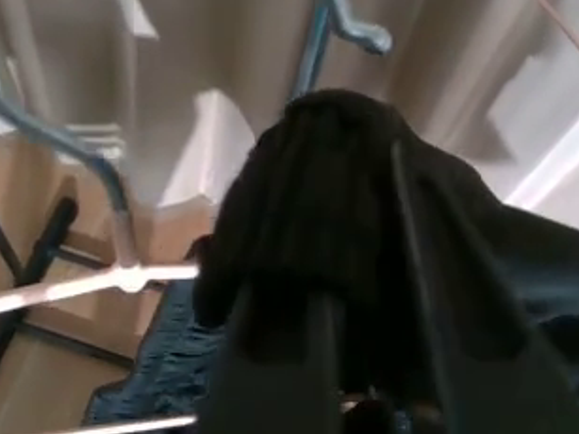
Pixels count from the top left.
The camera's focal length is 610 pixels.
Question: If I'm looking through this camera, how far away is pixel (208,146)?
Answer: Close to 115.5 cm.

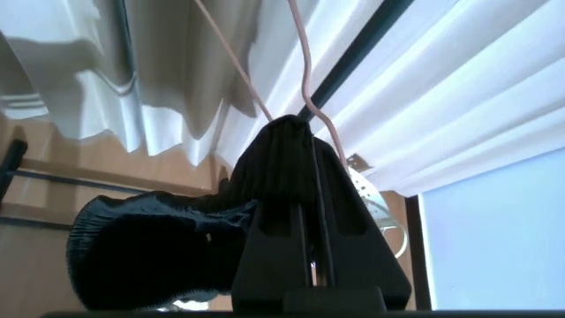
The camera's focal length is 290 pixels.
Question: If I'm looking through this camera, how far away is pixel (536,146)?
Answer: Close to 95.1 cm.

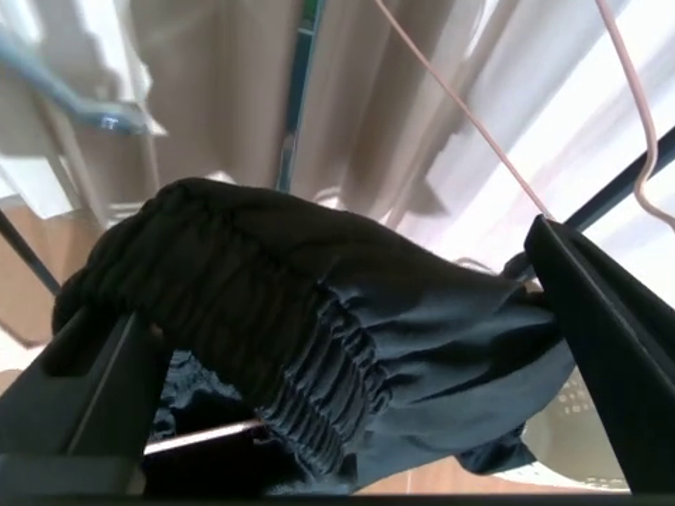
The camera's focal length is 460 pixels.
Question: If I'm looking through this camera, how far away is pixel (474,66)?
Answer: Close to 63.1 cm.

